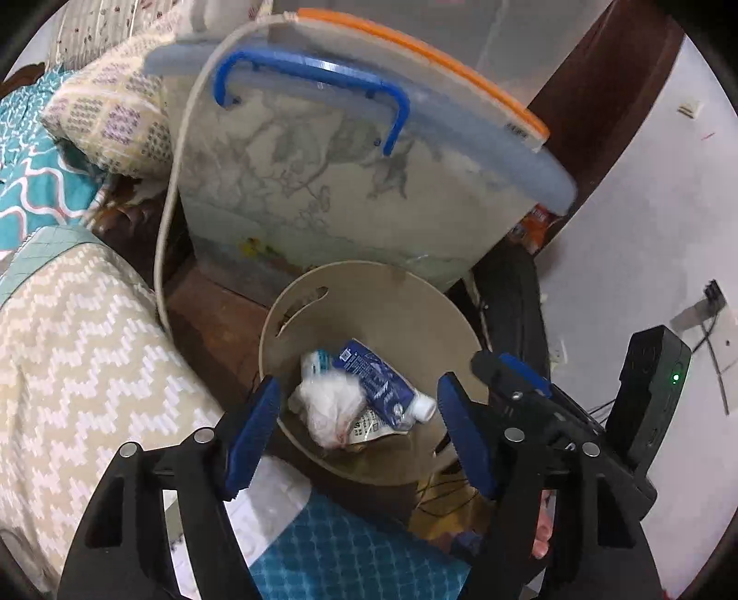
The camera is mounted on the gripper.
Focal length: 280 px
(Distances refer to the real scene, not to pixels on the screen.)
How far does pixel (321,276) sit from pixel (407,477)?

About 7.8 inches.

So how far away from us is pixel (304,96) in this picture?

Estimated at 6.3 inches.

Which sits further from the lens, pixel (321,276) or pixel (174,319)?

That would be pixel (174,319).

